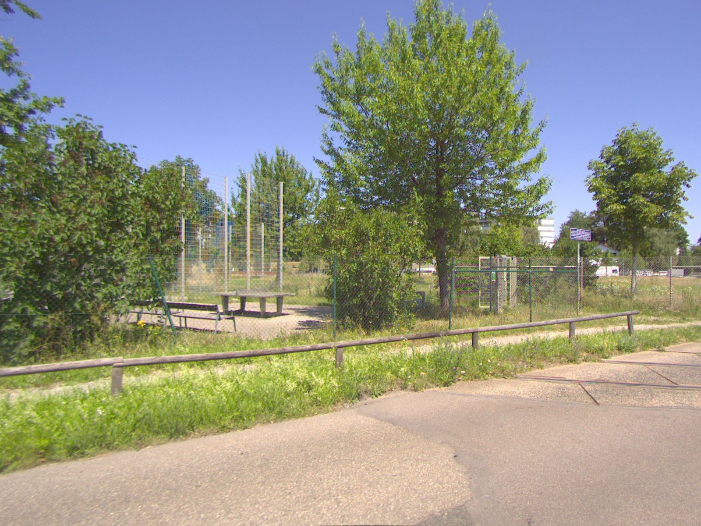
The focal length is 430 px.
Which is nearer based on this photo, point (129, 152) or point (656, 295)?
point (129, 152)

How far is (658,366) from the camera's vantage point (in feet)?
21.7

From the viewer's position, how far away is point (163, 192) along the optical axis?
28.5ft

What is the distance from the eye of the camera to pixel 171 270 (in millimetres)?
8790

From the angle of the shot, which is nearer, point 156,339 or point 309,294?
point 156,339

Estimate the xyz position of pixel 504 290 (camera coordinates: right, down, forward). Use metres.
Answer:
(6.57, 1.14, 18.06)

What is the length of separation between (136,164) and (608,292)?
1673 centimetres

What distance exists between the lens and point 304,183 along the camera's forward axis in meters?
29.1

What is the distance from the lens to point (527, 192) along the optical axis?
12790mm

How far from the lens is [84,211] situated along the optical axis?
666cm

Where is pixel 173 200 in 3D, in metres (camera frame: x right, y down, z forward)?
(-3.50, -1.18, 8.74)

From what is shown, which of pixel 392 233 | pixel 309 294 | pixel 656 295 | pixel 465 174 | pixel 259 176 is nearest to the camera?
pixel 392 233

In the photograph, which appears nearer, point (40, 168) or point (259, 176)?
point (40, 168)

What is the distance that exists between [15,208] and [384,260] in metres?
6.62

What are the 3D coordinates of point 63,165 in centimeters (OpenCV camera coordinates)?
(-430, -140, 669)

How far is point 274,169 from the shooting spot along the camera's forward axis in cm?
2947

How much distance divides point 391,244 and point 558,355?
386 cm

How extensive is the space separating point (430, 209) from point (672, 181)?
10.3 metres

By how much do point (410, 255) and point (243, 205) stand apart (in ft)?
58.9

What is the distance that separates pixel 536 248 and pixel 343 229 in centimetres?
1259

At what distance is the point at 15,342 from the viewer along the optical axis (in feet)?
21.7

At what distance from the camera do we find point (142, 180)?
8596 mm

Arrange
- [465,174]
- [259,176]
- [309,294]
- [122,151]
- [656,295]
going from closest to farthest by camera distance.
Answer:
[122,151] < [465,174] < [656,295] < [309,294] < [259,176]
